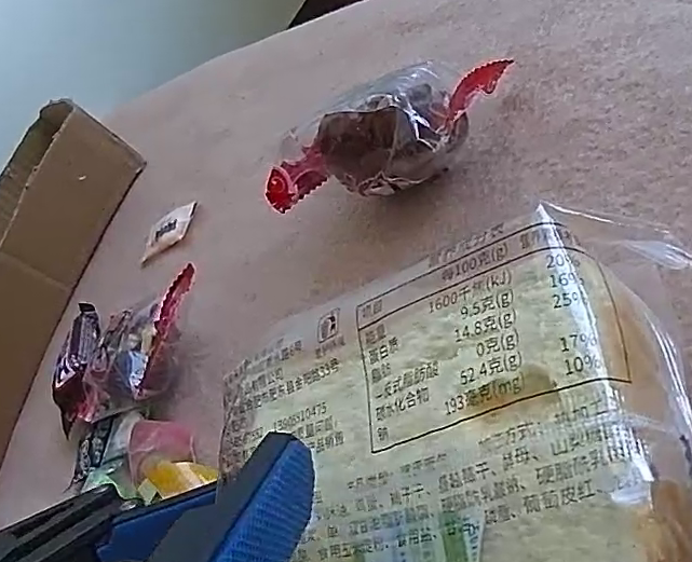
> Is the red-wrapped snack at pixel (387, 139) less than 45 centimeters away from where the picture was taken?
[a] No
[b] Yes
b
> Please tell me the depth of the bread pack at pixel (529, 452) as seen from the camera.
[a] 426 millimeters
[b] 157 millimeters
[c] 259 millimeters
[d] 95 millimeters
d
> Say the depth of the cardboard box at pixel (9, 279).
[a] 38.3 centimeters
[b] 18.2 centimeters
a
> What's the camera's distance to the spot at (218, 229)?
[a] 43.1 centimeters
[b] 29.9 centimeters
b
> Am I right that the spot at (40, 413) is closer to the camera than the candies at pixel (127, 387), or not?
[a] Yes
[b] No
b
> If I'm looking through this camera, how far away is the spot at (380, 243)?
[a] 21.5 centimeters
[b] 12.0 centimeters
a
